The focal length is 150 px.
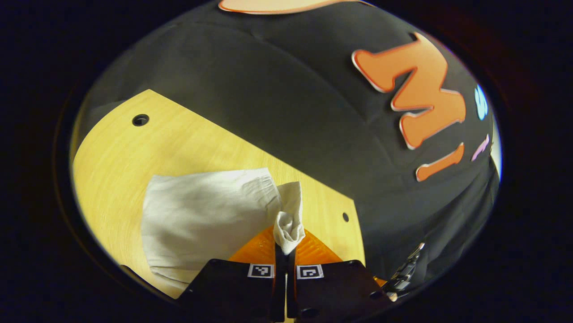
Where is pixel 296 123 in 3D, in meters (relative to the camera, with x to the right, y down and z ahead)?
(0.021, -0.108, 0.306)

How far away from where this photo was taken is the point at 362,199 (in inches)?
22.69

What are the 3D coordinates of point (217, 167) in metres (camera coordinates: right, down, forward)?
(-0.136, 0.003, 0.256)

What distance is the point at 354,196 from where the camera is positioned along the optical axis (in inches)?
21.91

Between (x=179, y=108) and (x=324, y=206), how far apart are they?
52.1cm

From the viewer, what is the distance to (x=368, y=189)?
505 millimetres

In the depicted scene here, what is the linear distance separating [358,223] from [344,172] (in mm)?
288

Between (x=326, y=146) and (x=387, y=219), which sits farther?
(x=387, y=219)

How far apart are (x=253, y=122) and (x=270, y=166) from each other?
13.2cm

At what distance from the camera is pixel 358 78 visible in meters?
0.203

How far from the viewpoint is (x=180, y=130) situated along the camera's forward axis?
9.07 inches

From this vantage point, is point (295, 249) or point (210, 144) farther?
point (210, 144)

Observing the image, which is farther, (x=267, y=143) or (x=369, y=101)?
(x=267, y=143)

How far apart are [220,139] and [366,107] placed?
338mm

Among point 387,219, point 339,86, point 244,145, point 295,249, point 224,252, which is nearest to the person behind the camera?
point 295,249

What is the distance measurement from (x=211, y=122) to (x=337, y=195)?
50.3 cm

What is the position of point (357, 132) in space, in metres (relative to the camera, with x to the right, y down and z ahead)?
(0.172, -0.091, 0.309)

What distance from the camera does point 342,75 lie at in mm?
204

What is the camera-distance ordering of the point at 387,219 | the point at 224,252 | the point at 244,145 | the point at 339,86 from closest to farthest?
the point at 224,252, the point at 339,86, the point at 244,145, the point at 387,219

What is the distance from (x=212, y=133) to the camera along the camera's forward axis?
29.4 cm

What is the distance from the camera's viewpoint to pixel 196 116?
0.284m

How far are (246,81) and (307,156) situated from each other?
263 mm

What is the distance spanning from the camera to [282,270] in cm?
6.3
